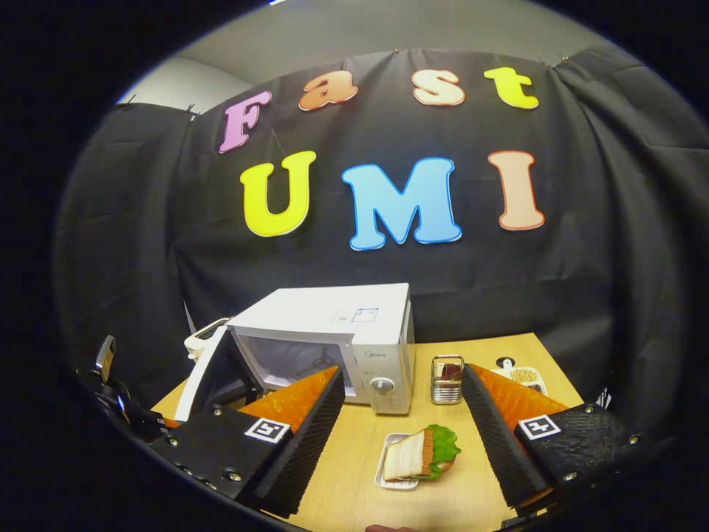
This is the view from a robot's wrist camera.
Input: How far from the camera would you say point <330, 275> is? Reply in plain English.
Output: The distance from the camera to point <330, 275> is 73.6 cm.
Input: Given point <283, 156> and point <200, 247>, return the one farther from the camera. Reply in plain English.
Output: Between point <283, 156> and point <200, 247>, the object deeper in the scene is point <200, 247>.
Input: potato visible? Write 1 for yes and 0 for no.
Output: 0
